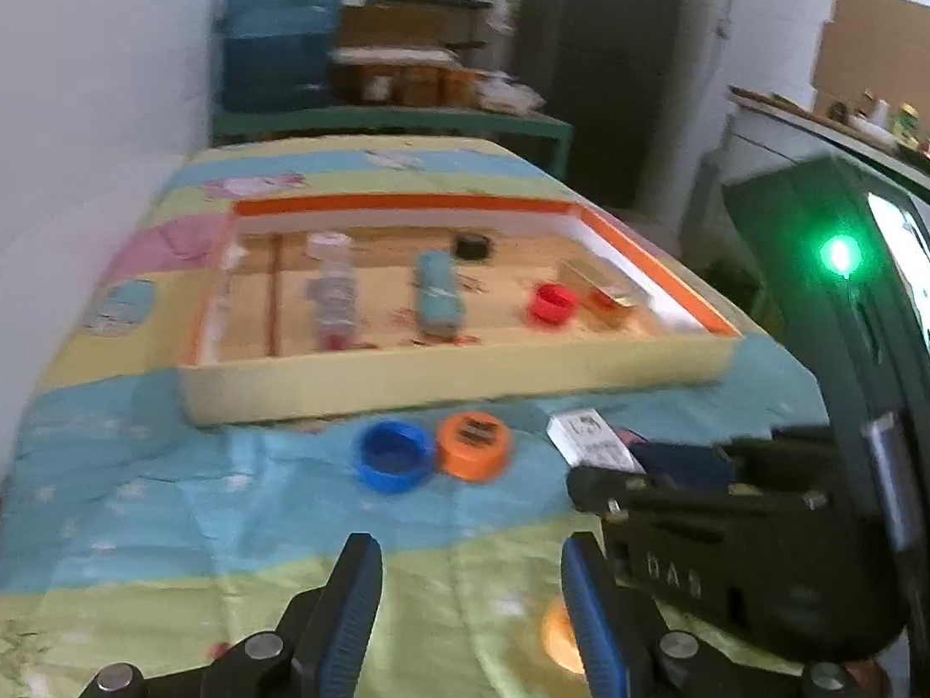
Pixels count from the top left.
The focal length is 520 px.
Is the orange bottle cap at column 473, row 441 found to the left or right of the shallow orange-rimmed tray at column 239, row 323 in this wrist-cam image?
Answer:
right
Is the orange bottle cap at column 473, row 441 too wide to go between the gripper's fingers at their full opening of 1 centimeter? Write 1 for yes and 0 for no.
Answer:
1
Moving the orange bottle cap at column 473, row 441 toward the shallow orange-rimmed tray at column 239, row 323: up or down, as seen in the picture?
Answer:
up
